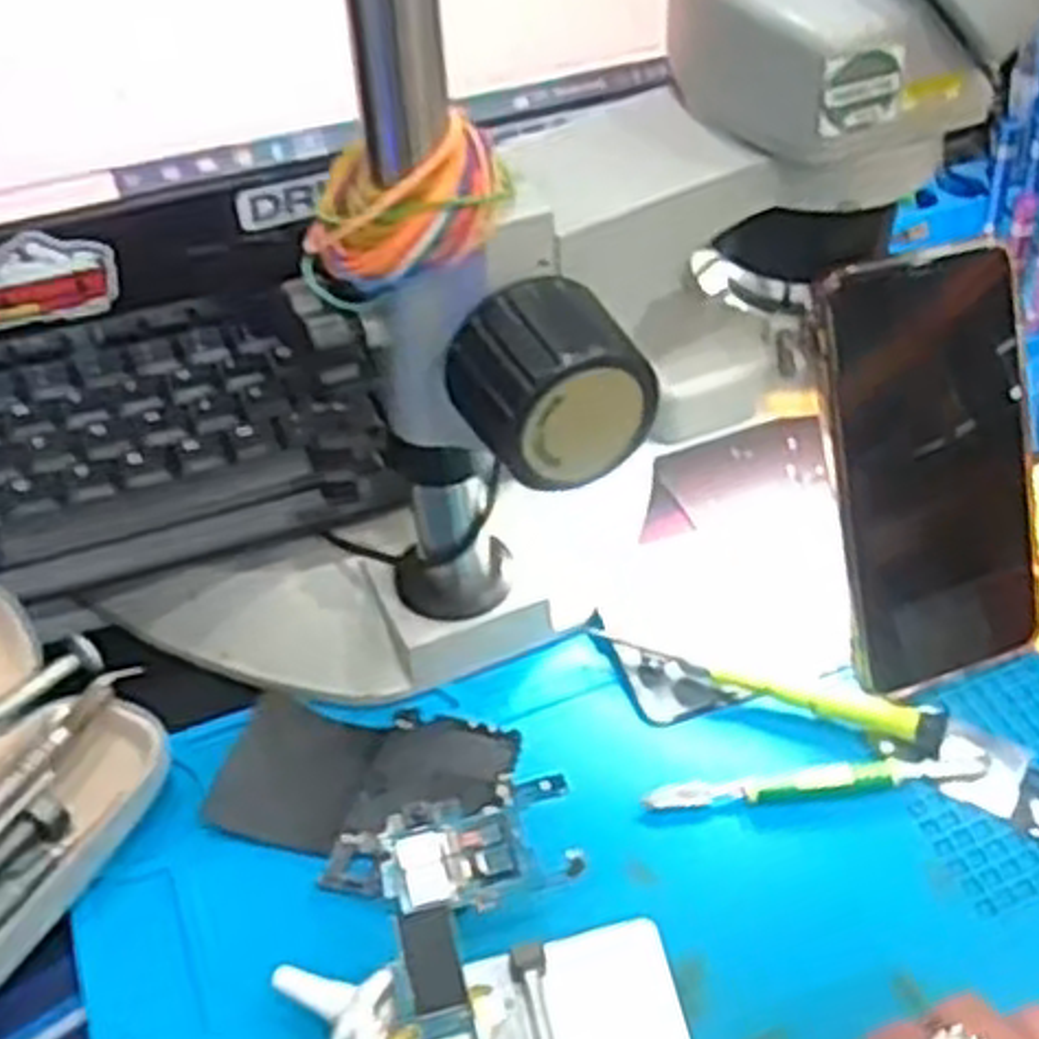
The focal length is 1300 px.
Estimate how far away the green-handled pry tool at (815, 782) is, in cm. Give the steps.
Opposite edges: (644, 804), (982, 761)
Real span parallel to the image plane ≈ 11.7 cm
Span in pixels = √((982 - 644)² + (804 - 761)²) = 341 px
Distance from the camera = focal length × real span / span in pixels = 1300 × 11.7 / 341 = 44.6 cm
